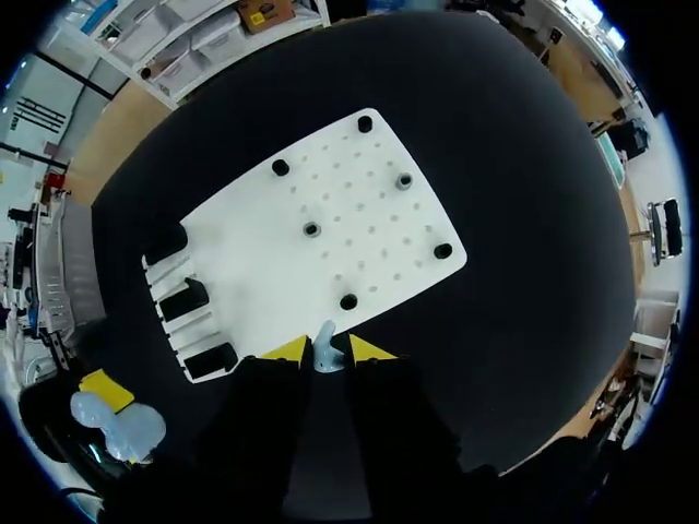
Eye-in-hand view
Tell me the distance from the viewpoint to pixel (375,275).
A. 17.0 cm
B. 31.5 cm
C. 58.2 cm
A.
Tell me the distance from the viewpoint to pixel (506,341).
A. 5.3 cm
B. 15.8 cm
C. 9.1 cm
B.
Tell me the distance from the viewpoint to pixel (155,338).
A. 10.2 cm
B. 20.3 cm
B.
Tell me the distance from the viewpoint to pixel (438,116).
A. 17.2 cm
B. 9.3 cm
A.
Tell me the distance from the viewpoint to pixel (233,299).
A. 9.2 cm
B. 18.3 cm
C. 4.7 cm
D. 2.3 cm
B.
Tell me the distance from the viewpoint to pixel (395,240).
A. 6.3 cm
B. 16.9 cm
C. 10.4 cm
B.
